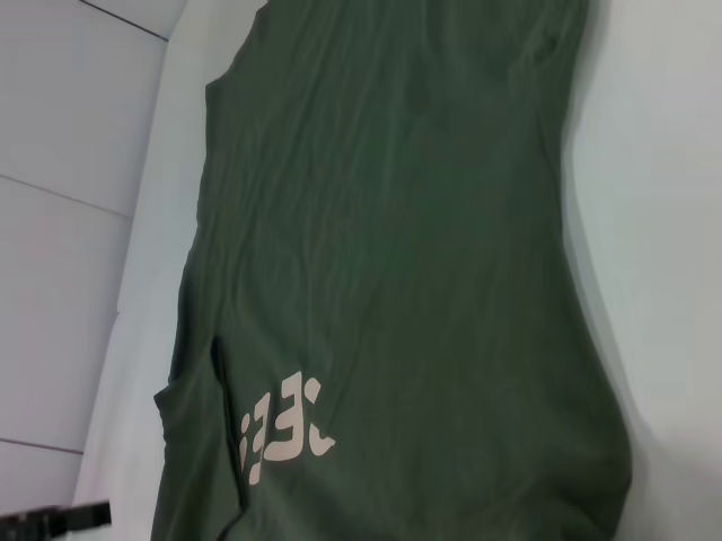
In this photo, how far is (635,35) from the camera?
0.27m

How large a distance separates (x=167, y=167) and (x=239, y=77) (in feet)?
0.94

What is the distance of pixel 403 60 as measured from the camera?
0.42m

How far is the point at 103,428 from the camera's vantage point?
880 mm

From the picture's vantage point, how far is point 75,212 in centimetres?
109.3

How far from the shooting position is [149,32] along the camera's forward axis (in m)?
1.30

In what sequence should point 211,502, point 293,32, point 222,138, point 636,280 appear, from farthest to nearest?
1. point 222,138
2. point 293,32
3. point 211,502
4. point 636,280

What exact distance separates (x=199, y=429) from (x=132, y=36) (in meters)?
0.98

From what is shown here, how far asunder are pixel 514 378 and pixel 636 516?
2.58 inches

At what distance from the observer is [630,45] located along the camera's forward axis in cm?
26.7

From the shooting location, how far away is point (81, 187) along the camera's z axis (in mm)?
1116

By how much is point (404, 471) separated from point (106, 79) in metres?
1.12

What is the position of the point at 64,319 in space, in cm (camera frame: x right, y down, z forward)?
(-44.8, 6.8, 102.1)

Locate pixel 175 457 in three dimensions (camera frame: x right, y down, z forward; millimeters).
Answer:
(-155, 149, 558)

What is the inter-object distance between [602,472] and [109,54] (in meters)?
1.24

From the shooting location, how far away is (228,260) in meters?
0.61

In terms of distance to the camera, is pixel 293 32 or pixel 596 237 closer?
pixel 596 237

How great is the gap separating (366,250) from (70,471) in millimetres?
743

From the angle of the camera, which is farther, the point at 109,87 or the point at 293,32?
the point at 109,87

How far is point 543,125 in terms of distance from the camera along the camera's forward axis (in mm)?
294

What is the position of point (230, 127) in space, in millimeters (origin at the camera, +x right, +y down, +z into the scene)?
(-148, -158, 741)

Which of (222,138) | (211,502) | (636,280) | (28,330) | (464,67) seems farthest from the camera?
(28,330)

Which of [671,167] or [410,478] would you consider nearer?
[671,167]
